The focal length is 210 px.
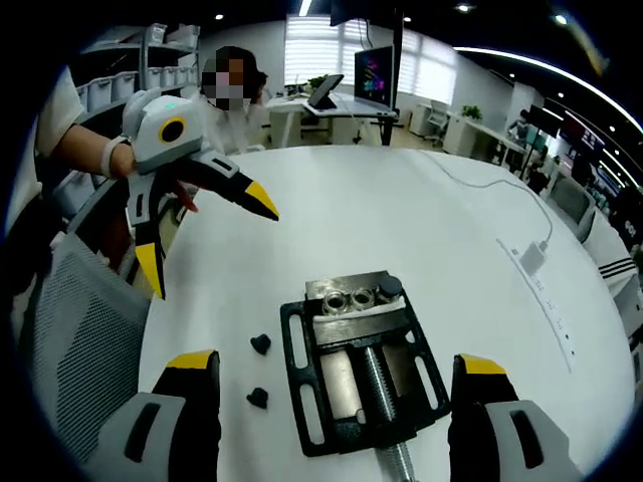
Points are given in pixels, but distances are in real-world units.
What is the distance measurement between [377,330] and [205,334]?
17.0 cm

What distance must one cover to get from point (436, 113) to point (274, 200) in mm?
4149

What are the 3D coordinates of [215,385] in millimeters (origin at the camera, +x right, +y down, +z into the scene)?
(-56, 64, 79)

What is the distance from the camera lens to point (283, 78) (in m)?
2.944

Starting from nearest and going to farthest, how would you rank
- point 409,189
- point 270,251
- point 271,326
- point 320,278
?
point 271,326, point 320,278, point 270,251, point 409,189

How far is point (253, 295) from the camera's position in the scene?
0.222 m

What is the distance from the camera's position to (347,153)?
53.6 centimetres

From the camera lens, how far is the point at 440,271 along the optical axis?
0.256 m

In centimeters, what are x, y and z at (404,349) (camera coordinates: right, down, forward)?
(6.3, 8.1, 16.1)

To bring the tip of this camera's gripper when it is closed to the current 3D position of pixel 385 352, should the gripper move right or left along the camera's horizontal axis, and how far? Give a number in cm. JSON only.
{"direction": "right", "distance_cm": 4.0}

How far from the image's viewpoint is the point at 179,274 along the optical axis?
0.235 meters

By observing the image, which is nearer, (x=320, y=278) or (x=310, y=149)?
(x=320, y=278)

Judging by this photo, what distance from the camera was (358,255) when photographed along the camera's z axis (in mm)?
270

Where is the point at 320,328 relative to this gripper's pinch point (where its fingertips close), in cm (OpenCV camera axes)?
(-1.1, -0.5, 3.1)

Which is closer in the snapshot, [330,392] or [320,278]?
[330,392]

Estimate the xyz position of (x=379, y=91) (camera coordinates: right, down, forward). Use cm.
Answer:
(16.8, -56.2, 56.6)

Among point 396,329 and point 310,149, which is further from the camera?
point 310,149

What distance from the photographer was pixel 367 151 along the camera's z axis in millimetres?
560

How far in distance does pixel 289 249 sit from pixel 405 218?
192 mm

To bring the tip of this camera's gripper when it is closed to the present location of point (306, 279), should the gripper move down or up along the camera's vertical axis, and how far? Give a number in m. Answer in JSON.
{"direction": "up", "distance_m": 0.033}

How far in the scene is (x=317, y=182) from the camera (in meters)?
0.406

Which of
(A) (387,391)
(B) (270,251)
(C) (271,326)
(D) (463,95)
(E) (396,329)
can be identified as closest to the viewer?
(A) (387,391)

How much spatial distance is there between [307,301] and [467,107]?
14.435 feet

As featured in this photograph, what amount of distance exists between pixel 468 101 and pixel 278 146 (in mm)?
3988

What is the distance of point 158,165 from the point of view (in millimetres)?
137

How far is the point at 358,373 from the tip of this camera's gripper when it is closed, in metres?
0.050

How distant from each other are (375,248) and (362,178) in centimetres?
21.1
